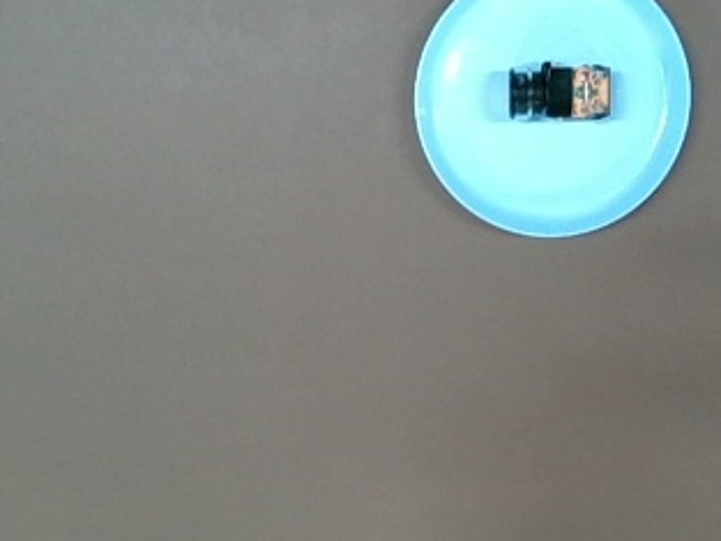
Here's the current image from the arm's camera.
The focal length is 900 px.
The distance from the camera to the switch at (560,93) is 0.582 metres.
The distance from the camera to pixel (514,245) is 0.633 metres.
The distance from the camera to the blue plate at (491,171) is 0.619 metres.
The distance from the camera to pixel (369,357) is 0.665 metres.
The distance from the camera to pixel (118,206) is 0.676 metres.
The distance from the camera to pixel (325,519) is 0.692 metres.
